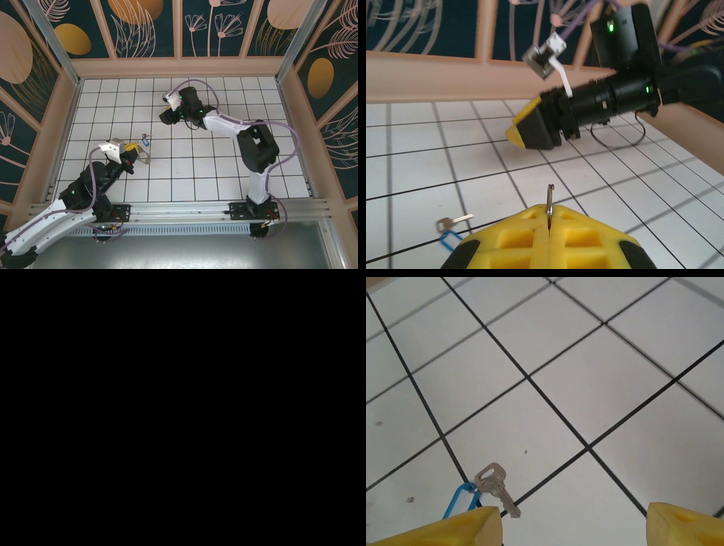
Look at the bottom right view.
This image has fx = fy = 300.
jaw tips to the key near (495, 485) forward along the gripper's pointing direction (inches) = 4.9
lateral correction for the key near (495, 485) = left
